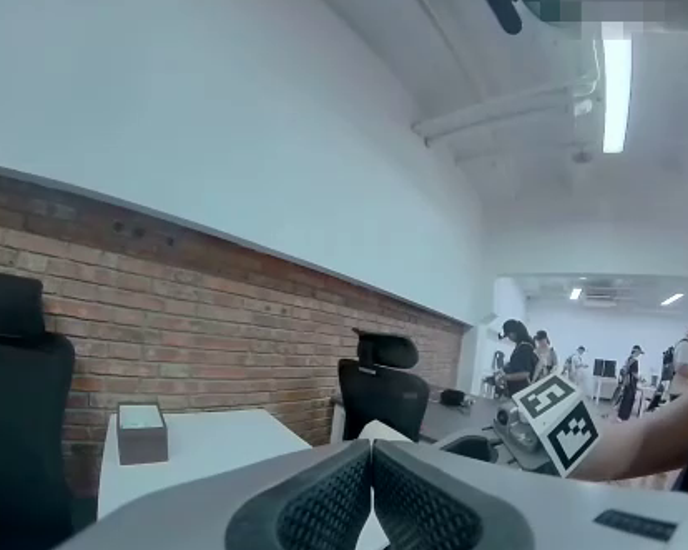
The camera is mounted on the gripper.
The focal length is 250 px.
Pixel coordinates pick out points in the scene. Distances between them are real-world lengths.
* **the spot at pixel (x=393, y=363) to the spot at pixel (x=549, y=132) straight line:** 261.1 cm.
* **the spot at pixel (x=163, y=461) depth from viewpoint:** 47.2 cm.
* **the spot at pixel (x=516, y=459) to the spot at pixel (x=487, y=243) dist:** 334.4 cm.
